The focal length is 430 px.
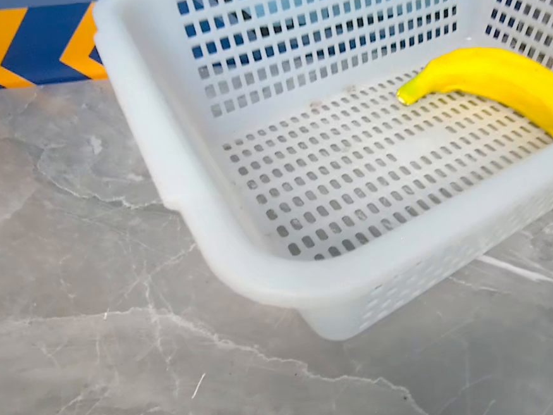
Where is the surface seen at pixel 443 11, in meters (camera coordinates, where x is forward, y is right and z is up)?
(0.373, 0.158, 0.173)

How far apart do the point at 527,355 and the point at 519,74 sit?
0.650ft

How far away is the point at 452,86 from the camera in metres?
0.328

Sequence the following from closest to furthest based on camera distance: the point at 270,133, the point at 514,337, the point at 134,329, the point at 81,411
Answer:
the point at 514,337, the point at 81,411, the point at 134,329, the point at 270,133

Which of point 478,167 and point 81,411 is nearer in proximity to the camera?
point 81,411

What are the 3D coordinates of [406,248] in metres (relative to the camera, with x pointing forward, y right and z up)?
(0.120, 0.039, -0.011)

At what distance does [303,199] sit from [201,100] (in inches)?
4.24

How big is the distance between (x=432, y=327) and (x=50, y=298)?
0.214 metres

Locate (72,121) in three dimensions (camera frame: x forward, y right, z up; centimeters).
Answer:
(39.5, -16.5, 6.9)

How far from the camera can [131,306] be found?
0.257 m

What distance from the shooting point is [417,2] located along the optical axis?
0.363 meters

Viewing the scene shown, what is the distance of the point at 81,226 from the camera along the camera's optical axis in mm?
306

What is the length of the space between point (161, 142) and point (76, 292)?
137 mm

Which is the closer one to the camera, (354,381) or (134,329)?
(354,381)

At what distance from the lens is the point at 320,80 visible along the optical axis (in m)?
0.354

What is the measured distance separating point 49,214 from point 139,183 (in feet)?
0.190

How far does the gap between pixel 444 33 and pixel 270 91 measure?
0.182m

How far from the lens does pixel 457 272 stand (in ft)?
0.758

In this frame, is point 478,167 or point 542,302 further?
point 478,167

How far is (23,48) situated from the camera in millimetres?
464

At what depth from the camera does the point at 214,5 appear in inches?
12.32

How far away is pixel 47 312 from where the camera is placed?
0.264 meters

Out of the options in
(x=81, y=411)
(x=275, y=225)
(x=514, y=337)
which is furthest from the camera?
(x=275, y=225)
